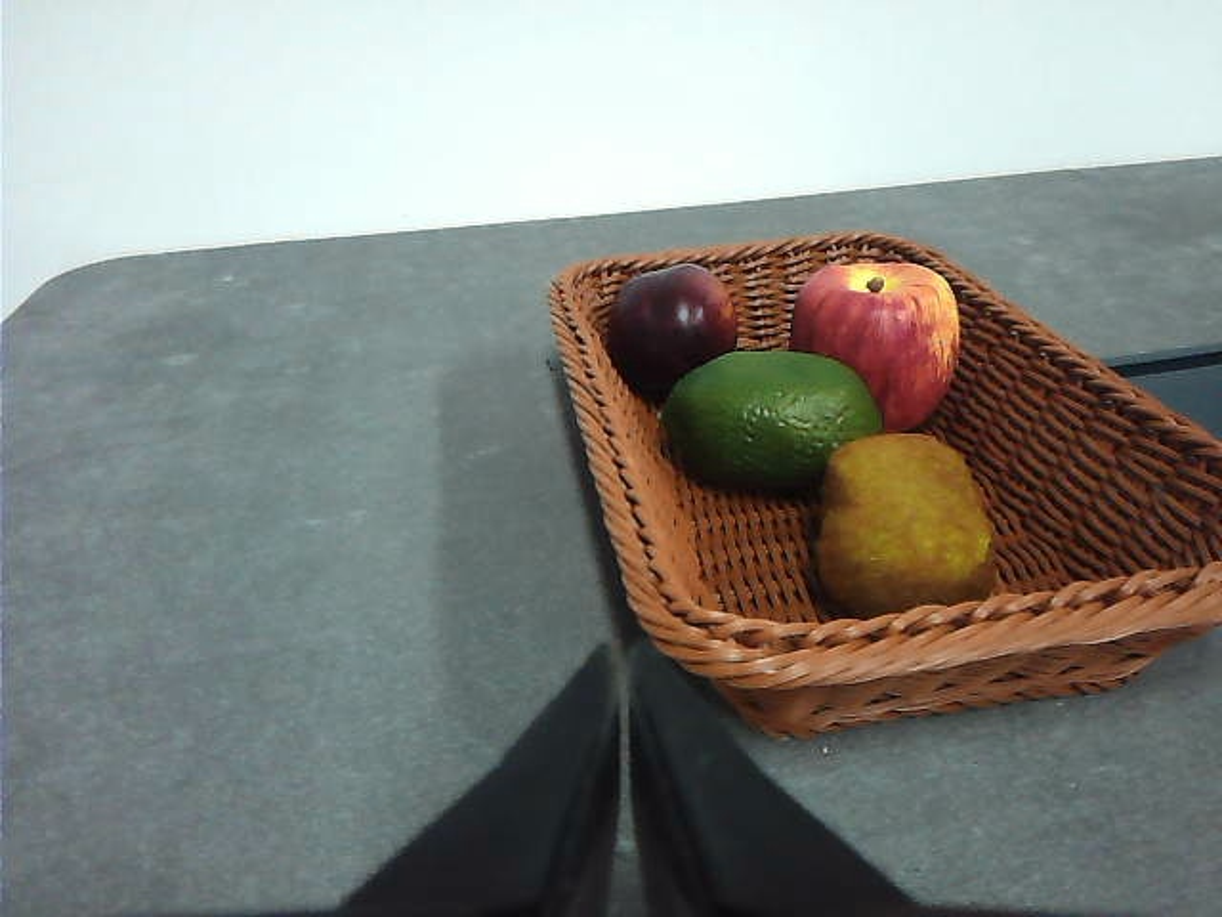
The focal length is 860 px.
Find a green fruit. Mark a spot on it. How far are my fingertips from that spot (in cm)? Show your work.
Where the fingertips would meet: pixel (632, 668), depth ≈ 12.3 cm
Green fruit: pixel (757, 419), depth ≈ 31.8 cm
Forward = object depth − fingertip depth = 31.8 − 12.3 = 19.5 cm
Right of the fingertips ≈ 4.7 cm
Down from the fingertips ≈ -4.5 cm
Distance = √(forward² + right² + down²) = √(19.5² + 4.7² + (-4.5)²) = 20.6 cm
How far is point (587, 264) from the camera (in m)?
0.434
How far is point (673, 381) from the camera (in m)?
0.399
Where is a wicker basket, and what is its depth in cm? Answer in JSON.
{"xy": [1100, 486], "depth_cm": 30.4}
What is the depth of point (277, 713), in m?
0.276
